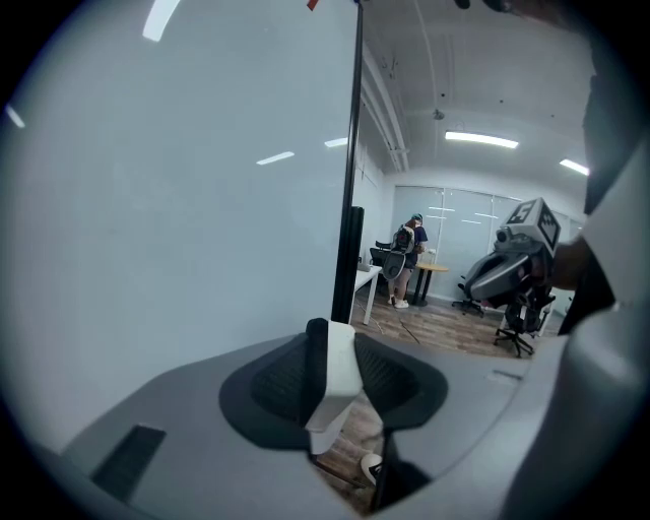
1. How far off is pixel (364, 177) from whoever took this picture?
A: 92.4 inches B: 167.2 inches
A
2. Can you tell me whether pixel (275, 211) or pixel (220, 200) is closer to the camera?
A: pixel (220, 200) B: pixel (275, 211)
A
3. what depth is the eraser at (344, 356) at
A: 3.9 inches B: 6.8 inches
A
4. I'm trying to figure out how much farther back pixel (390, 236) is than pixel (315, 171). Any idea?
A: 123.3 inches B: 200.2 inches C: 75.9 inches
A
